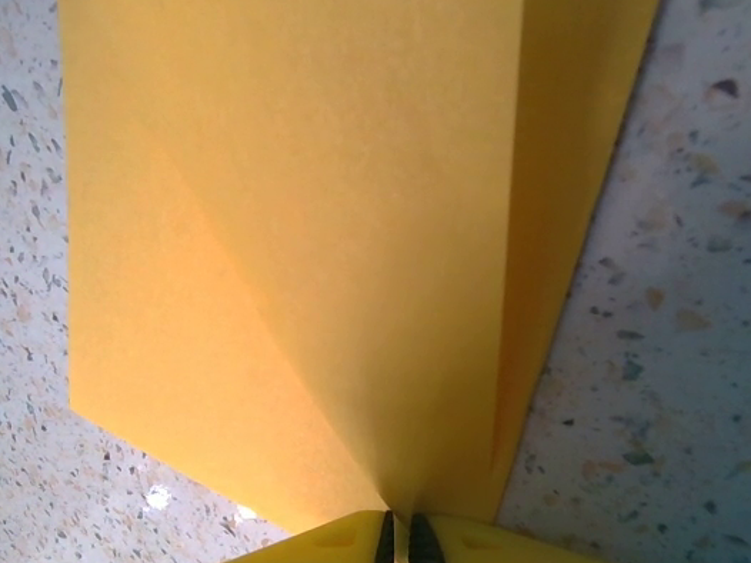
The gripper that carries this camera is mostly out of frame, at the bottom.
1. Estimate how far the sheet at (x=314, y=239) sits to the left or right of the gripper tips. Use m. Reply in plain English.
In the left-right direction, the sheet at (x=314, y=239) is displaced from the claw by 0.014 m to the left.
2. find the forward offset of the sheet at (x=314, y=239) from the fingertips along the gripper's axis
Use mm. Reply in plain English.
Only counting the approach direction, the sheet at (x=314, y=239) is forward of the fingertip plane by 10 mm.
